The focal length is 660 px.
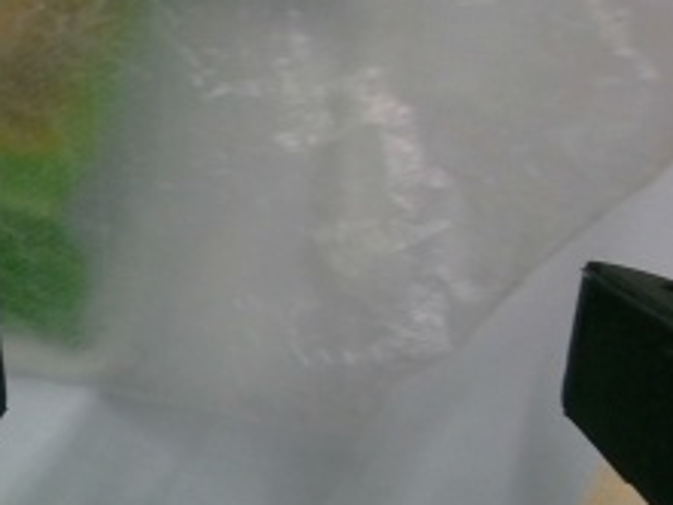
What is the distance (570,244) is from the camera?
18.4 cm

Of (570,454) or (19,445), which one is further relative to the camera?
(570,454)

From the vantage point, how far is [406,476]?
0.14 metres

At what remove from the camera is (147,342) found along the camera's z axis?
0.16 m

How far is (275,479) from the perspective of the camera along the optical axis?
133 mm

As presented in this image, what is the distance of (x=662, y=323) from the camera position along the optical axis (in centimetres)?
8.6

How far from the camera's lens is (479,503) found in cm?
14.0

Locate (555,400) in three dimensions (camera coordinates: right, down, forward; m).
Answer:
(0.047, 0.033, 0.157)

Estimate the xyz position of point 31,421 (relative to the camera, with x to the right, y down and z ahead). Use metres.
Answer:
(-0.062, 0.035, 0.127)

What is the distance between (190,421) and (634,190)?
0.13m

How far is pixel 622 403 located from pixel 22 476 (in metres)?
0.10

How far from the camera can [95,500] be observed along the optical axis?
12.1cm

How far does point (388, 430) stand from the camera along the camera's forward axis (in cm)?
14.5

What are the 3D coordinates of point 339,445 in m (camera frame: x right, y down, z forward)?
(0.000, 0.041, 0.142)

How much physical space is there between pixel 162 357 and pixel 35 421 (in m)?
0.04

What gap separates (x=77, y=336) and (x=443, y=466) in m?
0.09

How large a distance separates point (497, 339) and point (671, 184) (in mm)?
72

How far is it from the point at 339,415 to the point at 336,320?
0.087 feet

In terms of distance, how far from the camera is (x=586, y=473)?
5.98 inches
